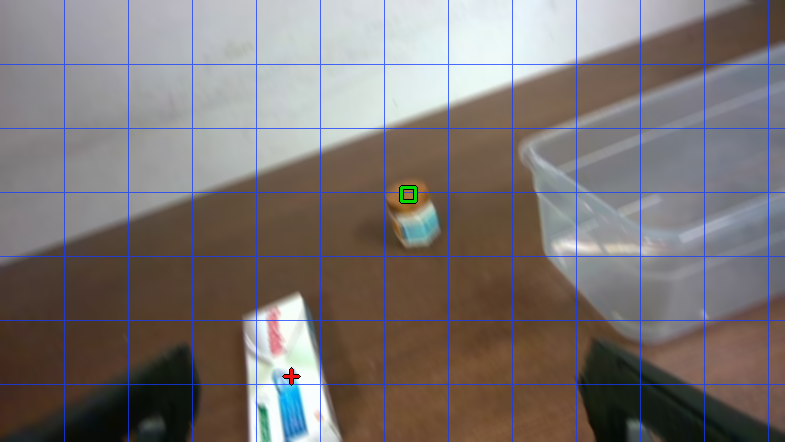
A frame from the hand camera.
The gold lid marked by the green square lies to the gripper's right.
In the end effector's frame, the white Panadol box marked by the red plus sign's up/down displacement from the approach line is 13.7 centimeters down.
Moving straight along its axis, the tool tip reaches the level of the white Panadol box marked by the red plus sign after 12.2 centimeters.
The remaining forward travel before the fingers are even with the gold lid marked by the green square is 27.3 centimeters.
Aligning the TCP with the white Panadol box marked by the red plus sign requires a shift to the left.
